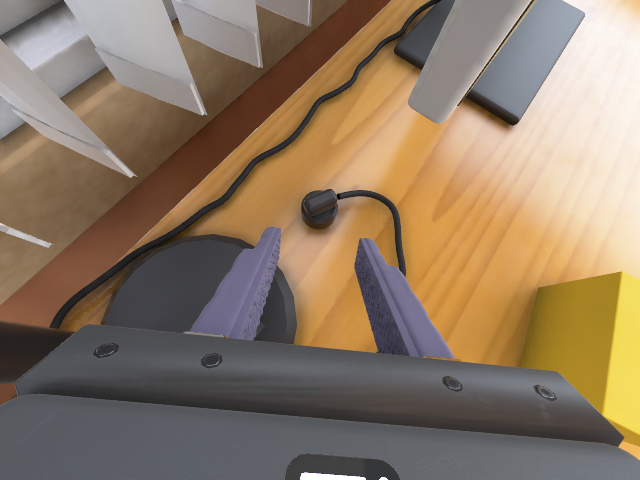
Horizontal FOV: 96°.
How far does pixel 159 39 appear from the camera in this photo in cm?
19.9

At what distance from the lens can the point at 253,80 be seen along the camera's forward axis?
48.6 centimetres

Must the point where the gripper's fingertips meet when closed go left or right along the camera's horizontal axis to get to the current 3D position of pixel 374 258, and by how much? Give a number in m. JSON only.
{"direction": "right", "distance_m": 0.033}

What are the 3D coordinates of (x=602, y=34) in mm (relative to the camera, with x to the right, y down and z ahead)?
(392, -285, 400)

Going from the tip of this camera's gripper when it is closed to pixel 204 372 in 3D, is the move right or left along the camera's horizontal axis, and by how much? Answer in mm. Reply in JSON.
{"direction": "left", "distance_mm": 25}

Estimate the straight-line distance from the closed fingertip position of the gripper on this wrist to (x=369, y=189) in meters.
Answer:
0.114

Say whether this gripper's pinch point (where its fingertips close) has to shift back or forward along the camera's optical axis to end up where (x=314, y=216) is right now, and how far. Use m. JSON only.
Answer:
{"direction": "forward", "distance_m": 0.048}

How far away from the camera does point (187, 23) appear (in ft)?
0.894

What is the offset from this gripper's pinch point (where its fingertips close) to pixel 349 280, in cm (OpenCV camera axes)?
(2.8, 3.1, 5.3)

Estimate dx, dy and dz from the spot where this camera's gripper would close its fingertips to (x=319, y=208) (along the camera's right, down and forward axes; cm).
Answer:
(0.1, -3.3, 3.8)

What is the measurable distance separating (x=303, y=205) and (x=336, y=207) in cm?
3.1

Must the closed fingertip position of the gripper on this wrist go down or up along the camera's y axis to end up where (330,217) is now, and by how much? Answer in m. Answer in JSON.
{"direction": "up", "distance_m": 0.026}

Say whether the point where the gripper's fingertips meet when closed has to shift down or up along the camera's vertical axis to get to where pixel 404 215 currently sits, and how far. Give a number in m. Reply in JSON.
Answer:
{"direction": "up", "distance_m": 0.030}

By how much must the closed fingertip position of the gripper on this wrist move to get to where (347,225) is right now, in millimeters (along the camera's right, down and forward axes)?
(28, -20, 70)

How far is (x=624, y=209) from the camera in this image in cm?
31.1

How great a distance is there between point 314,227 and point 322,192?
3.5 centimetres

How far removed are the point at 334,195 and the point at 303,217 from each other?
0.036 metres

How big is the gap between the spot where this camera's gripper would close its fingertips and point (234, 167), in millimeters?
140

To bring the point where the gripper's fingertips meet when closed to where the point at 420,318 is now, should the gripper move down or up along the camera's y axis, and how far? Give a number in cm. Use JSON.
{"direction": "down", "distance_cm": 2.6}

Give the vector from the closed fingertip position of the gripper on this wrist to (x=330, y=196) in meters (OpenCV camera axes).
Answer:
(0.010, -0.043, 0.040)
